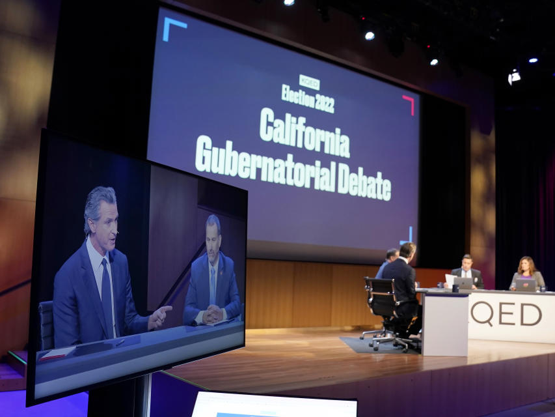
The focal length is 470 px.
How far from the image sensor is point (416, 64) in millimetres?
8462

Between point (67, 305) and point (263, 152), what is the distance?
547 centimetres

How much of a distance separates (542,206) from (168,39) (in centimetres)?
882

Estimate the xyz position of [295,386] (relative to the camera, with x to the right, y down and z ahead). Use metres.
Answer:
(0.12, 1.21, 3.20)

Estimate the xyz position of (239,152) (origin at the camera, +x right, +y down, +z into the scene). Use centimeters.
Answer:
(-51, -75, 634)

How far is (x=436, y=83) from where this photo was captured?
8.72m

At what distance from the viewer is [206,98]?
6.15 meters

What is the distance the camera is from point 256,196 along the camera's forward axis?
6.41 metres

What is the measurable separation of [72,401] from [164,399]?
3.62 ft

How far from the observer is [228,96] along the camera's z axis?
20.8 feet

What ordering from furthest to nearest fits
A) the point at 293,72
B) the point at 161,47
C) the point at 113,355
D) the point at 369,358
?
the point at 293,72
the point at 161,47
the point at 369,358
the point at 113,355

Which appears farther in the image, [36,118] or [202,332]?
[36,118]

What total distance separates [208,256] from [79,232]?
0.64 m

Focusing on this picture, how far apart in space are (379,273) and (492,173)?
5154 mm

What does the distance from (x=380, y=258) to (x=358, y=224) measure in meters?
0.80

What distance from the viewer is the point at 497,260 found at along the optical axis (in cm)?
1095

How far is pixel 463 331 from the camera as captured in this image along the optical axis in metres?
4.89

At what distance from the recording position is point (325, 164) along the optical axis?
23.6ft

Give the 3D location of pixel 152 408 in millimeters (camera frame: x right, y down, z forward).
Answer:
(-775, 1240, 2900)

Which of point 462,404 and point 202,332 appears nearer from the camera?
point 202,332

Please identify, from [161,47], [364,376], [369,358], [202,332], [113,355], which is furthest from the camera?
[161,47]

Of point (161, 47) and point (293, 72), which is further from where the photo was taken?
point (293, 72)

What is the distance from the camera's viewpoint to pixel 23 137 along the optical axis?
4.83 metres
